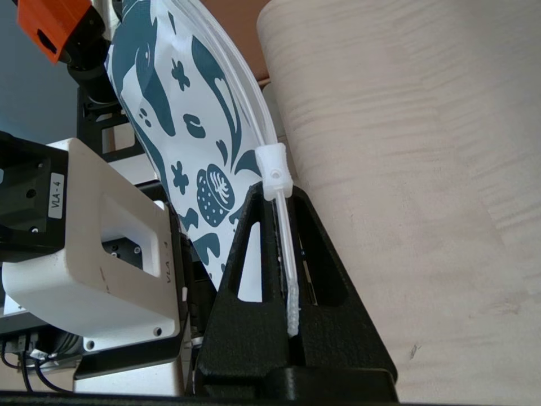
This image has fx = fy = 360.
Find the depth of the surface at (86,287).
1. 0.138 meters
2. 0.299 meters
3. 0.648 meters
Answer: 2. 0.299 meters
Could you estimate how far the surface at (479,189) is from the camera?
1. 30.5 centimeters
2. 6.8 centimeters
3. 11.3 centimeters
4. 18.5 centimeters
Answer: 1. 30.5 centimeters
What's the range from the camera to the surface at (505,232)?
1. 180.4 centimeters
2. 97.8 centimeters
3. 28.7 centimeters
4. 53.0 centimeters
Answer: 3. 28.7 centimeters
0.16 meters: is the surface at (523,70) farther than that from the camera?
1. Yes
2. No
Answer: 1. Yes
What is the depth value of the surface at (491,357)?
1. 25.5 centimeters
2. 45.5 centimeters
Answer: 1. 25.5 centimeters
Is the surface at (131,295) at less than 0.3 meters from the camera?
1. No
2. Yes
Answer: 1. No
